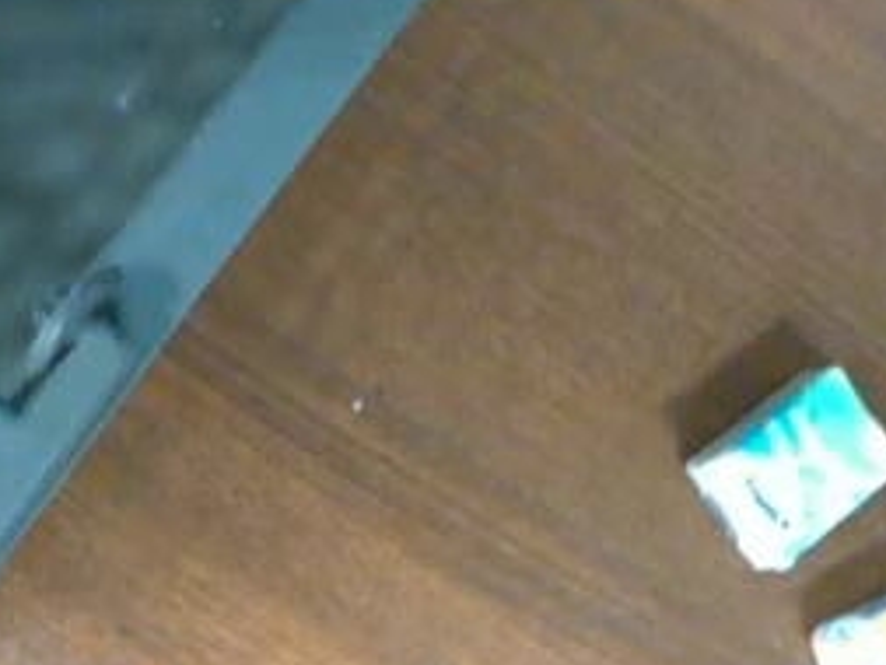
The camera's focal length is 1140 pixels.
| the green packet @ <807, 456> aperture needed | 77 millimeters |
